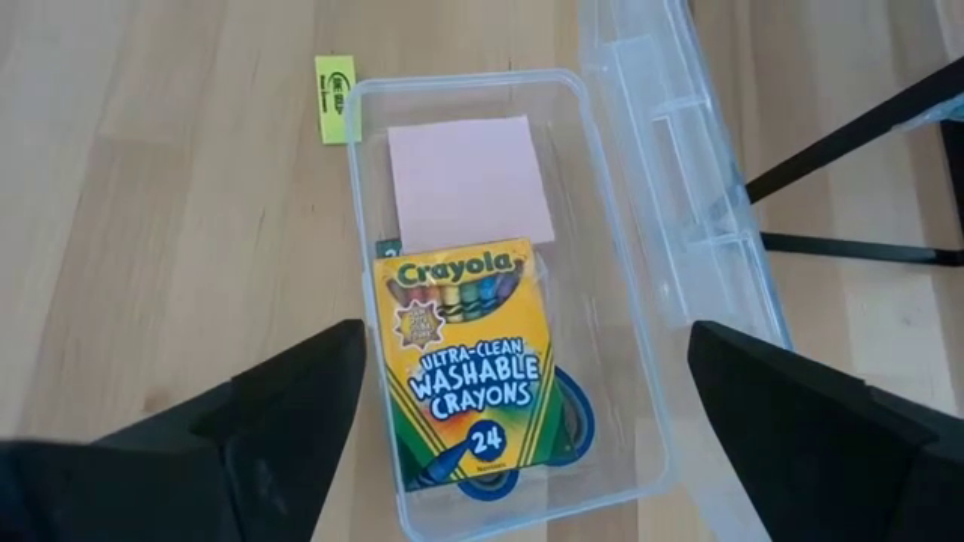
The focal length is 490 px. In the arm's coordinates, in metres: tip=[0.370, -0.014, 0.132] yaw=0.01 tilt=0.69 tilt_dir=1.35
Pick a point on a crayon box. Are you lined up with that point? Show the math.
Crayon box: at (460, 363)
Where the gripper would land if it went straight down: (457, 385)
Error right in the picture ≈ 0.001 m
Error up in the picture ≈ 0.010 m
Picture right, in the arm's axes = (cos(yaw), sin(yaw)) = (cos(0.01), sin(0.01)) = (1.000, 0.010)
Picture up, in the arm's axes = (-sin(yaw), cos(yaw)) = (-0.010, 1.000)
Move = error right × picture right + error up × picture up = 0.001 × (1.000, 0.010) + 0.010 × (-0.010, 1.000) = (0.001, 0.010) m
Goal = tip + move = (0.370, -0.014) + (0.001, 0.010) = (0.371, -0.004) m
Length of the move = √(0.001² + 0.010²) = 0.010 m
Lined up (within 0.02 m)? 0.010 < 0.02, so yes
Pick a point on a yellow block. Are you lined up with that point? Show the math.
Yellow block: at (335, 77)
Where the gripper would land if it went straight down: (457, 385)
Error right in the picture ≈ -0.065 m
Error up in the picture ≈ 0.168 m
Picture right, in the arm's axes = (cos(yaw), sin(yaw)) = (cos(0.01), sin(0.01)) = (1.000, 0.010)
Picture up, in the arm's axes = (-sin(yaw), cos(yaw)) = (-0.010, 1.000)
Move = error right × picture right + error up × picture up = -0.065 × (1.000, 0.010) + 0.168 × (-0.010, 1.000) = (-0.067, 0.167) m
Goal = tip + move = (0.370, -0.014) + (-0.067, 0.167) = (0.303, 0.153) m
Length of the move = √((-0.067)² + 0.167²) = 0.180 m
Lined up (within 0.02 m)? 0.180 ≥ 0.02, so no
